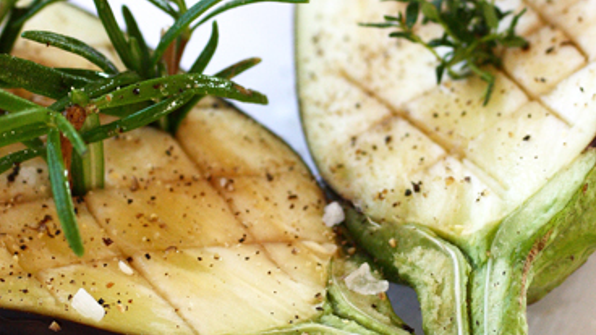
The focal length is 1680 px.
In camera coordinates, the rosemary leaf at <62, 193> has a depth of 224 mm.
